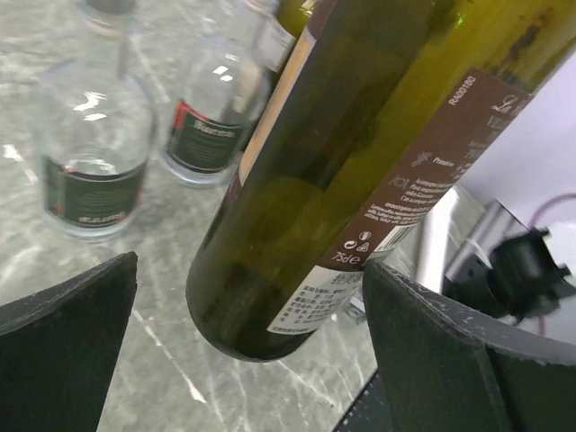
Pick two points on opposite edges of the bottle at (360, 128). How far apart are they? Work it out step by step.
Real size ≈ 6.7 cm
Opposite edges: (288, 62), (438, 199)
Size in pixels = √((438 − 288)² + (199 − 62)²) = 203 px
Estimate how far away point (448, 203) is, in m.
0.597
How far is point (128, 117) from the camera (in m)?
0.292
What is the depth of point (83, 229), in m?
0.355
